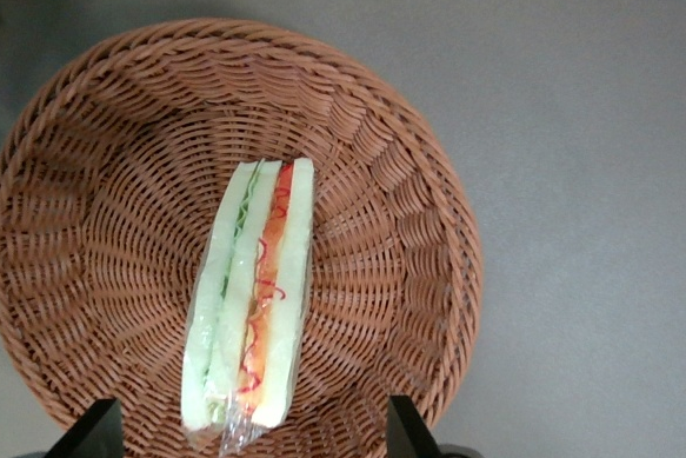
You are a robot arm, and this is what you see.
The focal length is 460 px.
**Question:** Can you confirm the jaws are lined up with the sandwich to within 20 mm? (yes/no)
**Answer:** No.

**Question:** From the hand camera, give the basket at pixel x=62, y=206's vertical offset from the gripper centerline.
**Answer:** Up by 64 mm.

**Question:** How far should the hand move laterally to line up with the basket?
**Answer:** Left by 146 mm.

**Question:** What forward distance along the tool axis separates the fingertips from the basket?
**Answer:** Approx. 139 mm.

